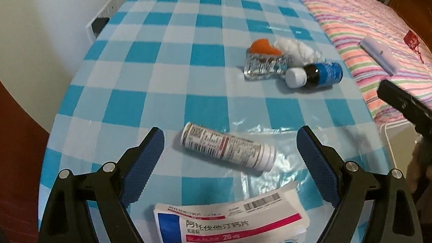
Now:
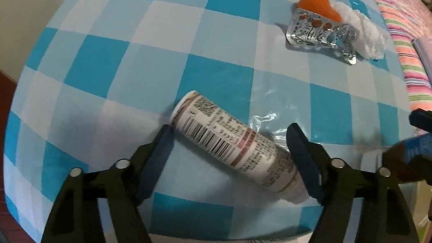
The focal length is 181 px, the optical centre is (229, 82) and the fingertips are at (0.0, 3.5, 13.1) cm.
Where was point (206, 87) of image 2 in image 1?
[201, 112]
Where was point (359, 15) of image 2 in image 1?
[296, 43]
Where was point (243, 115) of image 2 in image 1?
[226, 124]
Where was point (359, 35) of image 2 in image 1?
[296, 58]
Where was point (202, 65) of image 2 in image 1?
[196, 99]
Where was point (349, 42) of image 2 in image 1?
[290, 66]
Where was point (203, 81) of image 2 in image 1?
[198, 109]
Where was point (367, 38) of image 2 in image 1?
[303, 57]
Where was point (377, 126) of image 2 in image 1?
[327, 115]
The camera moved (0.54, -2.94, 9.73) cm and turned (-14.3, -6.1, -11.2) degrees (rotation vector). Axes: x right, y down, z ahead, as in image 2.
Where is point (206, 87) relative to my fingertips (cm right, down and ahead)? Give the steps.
Match in image 1: (201, 112)
Lens distortion: small
Without the rotation = (201, 112) rotated by (14.3, 6.1, 11.2) degrees = (220, 63)
Shift in y = 63 − 87 = -24 px
Pixels from centre = 63 − 82 = -19 px
Depth = (focal length × move down − pixels from centre × move ahead) / shift = (181 × (-2.94) − (-19) × 9.73) / (-24) = (-532.14 − (-184.87)) / (-24) = -347.27 / (-24) = 14.5 cm
Right of the camera = (x − centre x) × depth / focal length = (206 − 229) × 14.5 / 181 = -1.8 cm
Down from the camera = (y − centre y) × depth / focal length = (87 − 82) × 14.5 / 181 = 0.4 cm
Offset = (right, down, depth) − fingertips = (-1.8, 0.4, 14.5) − (0.0, 3.5, 13.1) = (-1.8, -3.1, 1.4) cm
Would the fingertips close on that exact spot? no
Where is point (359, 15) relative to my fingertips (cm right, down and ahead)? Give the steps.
Match in image 1: (296, 43)
Lens distortion: too large to triangulate
Estimated depth ≈ 18.3 cm
Right of the camera ≈ 17.3 cm
Down from the camera ≈ -8.8 cm
Offset = (right, down, depth) − fingertips = (17.3, -8.8, 18.3) − (0.0, 3.5, 13.1) = (17.3, -12.3, 5.2) cm
Would the fingertips close on that exact spot? no
